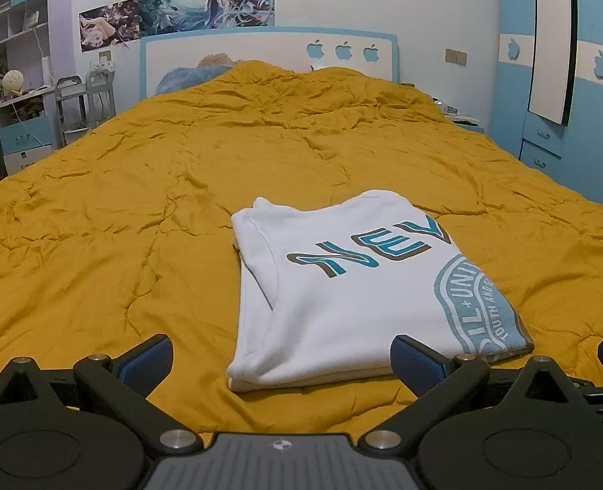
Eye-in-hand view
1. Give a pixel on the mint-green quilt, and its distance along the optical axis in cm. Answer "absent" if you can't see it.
absent
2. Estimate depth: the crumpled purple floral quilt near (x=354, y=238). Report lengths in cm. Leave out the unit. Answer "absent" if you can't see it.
absent
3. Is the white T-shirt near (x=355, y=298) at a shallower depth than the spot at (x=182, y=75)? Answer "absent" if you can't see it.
yep
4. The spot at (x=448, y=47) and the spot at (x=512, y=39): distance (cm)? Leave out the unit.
47
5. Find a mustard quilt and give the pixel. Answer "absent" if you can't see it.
(x=139, y=204)
